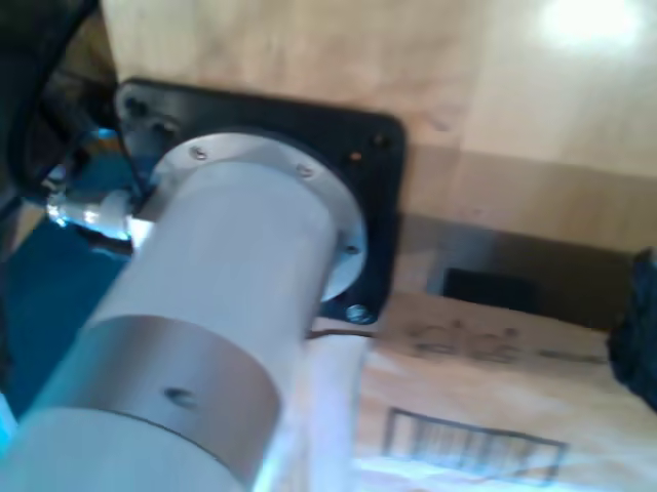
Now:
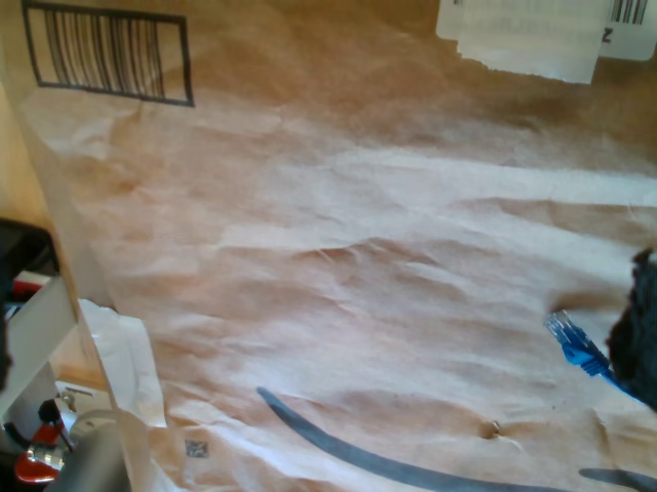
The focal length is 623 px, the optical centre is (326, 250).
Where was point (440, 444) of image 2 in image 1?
out of view
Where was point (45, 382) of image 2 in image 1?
out of view
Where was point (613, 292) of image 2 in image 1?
out of view
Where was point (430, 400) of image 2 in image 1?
out of view
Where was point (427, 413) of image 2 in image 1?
out of view
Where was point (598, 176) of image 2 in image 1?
out of view
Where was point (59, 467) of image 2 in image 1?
out of view
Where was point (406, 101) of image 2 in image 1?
out of view
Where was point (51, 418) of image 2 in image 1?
out of view
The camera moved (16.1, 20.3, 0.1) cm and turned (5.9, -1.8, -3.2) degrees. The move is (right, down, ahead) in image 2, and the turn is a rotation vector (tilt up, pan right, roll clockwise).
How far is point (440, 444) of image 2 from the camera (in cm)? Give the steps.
In image 1: out of view, so can't triangulate
Depth: about 41.8 cm
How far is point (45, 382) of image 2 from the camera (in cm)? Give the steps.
In image 1: out of view, so can't triangulate
Depth: about 62.3 cm
